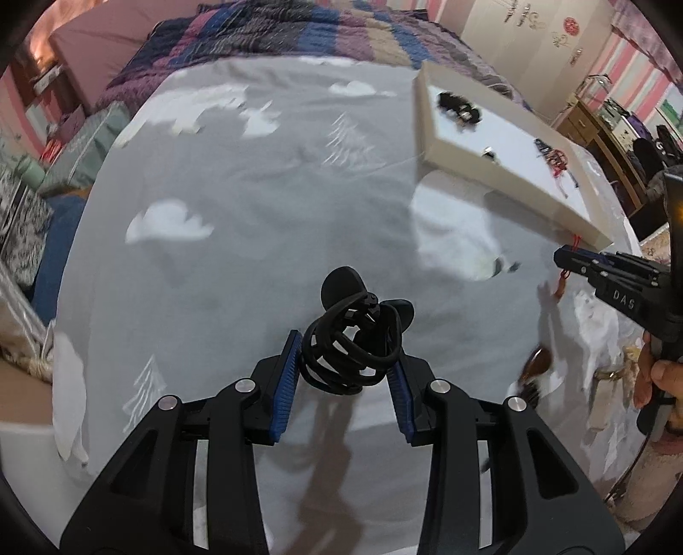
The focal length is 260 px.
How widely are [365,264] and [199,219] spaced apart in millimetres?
124

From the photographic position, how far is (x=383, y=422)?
141 millimetres

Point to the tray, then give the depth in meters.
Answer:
(504, 175), 0.213 meters

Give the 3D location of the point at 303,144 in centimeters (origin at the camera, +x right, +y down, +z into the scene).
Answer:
(-3.4, -11.5, 21.6)

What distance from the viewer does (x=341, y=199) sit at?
0.648ft

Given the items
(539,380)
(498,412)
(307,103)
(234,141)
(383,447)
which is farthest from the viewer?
(307,103)

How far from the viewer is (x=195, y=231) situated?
0.166 m

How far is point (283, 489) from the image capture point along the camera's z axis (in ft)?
0.374

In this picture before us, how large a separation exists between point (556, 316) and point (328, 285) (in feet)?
0.754

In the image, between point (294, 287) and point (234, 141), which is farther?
point (234, 141)

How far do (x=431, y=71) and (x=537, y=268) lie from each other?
1.084 ft

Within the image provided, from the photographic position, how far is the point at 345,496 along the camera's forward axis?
11.8 centimetres

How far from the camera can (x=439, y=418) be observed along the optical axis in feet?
0.208

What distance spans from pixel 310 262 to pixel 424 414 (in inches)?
4.92

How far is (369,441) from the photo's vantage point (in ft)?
0.442

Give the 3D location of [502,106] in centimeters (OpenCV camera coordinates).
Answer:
(27.1, -27.7, 31.6)

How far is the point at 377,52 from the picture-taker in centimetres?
81.5
